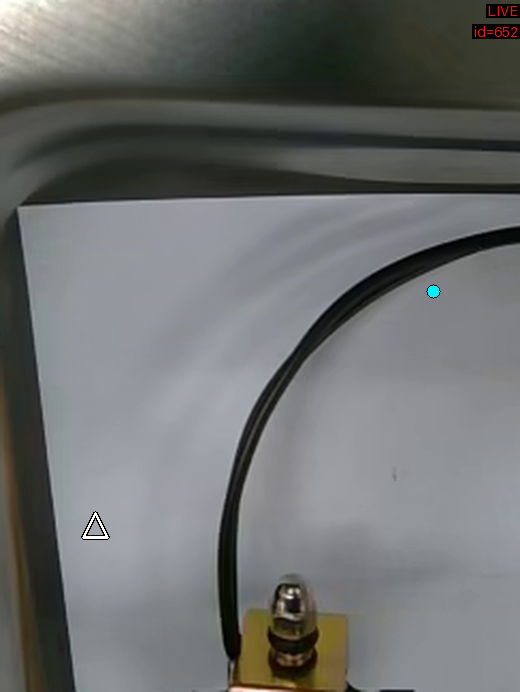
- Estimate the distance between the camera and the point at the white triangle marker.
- About 0.113 m.
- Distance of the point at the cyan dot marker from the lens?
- About 0.103 m.
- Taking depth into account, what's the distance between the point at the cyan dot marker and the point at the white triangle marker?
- About 0.054 m.
